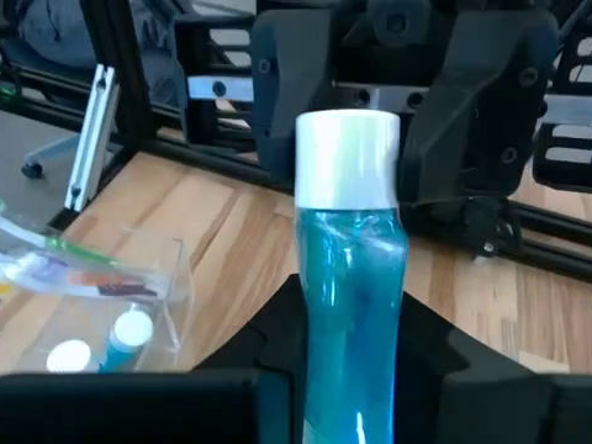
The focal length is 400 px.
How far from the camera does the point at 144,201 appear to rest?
1.452 ft

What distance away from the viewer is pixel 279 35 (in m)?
0.13

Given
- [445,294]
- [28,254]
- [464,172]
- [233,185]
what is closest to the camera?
[464,172]

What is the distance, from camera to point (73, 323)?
0.34 meters

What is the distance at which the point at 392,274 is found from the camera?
0.266 ft

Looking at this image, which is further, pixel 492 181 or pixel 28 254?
pixel 28 254

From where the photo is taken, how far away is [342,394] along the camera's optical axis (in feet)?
0.27

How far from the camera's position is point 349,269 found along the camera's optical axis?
8.0 centimetres

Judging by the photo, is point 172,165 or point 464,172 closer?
point 464,172

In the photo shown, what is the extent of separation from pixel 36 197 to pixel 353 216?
5.806 feet

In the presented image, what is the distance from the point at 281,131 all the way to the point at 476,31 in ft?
0.23

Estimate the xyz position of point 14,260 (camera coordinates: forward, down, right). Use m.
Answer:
(0.184, 0.018, -0.129)

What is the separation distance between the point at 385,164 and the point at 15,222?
24.0 cm

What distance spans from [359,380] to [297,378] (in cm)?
2.0

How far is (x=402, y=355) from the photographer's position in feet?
0.24

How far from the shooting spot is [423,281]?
0.40 m

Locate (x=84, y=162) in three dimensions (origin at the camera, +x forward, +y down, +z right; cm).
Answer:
(42.6, -6.4, -22.5)

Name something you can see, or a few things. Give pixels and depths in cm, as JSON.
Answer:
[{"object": "small blue bottle", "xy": [349, 284], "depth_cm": 8.0}]
